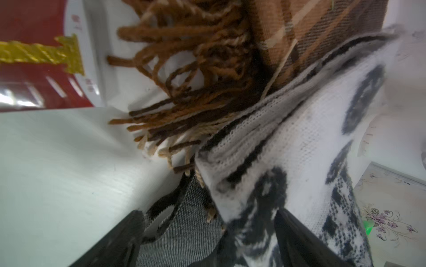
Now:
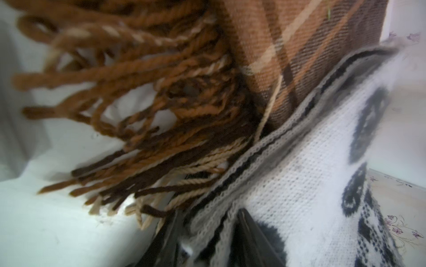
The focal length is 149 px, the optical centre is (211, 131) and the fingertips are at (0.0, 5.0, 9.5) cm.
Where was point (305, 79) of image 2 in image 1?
[309, 60]
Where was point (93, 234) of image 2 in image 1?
[138, 169]
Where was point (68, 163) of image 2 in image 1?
[128, 106]
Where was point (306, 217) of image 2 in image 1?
[305, 166]
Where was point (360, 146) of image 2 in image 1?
[354, 117]
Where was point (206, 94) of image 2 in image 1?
[231, 60]
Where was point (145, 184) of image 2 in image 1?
[179, 131]
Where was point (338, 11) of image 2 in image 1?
[341, 3]
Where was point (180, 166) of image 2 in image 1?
[204, 122]
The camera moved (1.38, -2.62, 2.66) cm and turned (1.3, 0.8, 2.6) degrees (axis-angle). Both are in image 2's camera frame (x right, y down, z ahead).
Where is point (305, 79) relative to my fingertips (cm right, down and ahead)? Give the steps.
Match in image 1: (309, 60)
Lens distortion: small
Without the rotation = (309, 60) rotated by (-1.3, -0.8, -2.6) degrees = (302, 60)
Disparity in y = 60 - 79 = -19 px
Pixels from centre = 60 - 131 = -71 px
Depth = (focal length × move down - pixels from centre × move ahead) / disparity = (149 × (-2.62) - (-71) × 2.66) / (-19) = (-390.38 - (-188.86)) / (-19) = -201.52 / (-19) = 10.6 cm
Right of the camera ≈ 6.7 cm
Down from the camera ≈ -3.4 cm
From the fingertips = (right, down, depth) - fingertips = (6.7, -3.4, 10.6) - (0.0, 5.0, 9.5) = (6.7, -8.4, 1.1) cm
Would closing now pinch that exact spot? no
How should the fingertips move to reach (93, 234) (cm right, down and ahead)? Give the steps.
Match in image 1: (138, 169)
Lens distortion: small
Without the rotation = (138, 169) rotated by (-1.3, -0.8, -2.6) degrees = (137, 176)
Disparity in y = 176 - 234 = -58 px
Pixels from centre = 176 - 131 = 45 px
Depth = (focal length × move down - pixels from centre × move ahead) / disparity = (149 × (-2.62) - 45 × 2.66) / (-58) = (-390.38 - 119.7) / (-58) = -510.08 / (-58) = 8.8 cm
Right of the camera ≈ -7.0 cm
Down from the camera ≈ 5.7 cm
From the fingertips = (right, down, depth) - fingertips = (-7.0, 5.7, 8.8) - (0.0, 5.0, 9.5) = (-7.0, 0.7, -0.7) cm
Would closing now pinch that exact spot? no
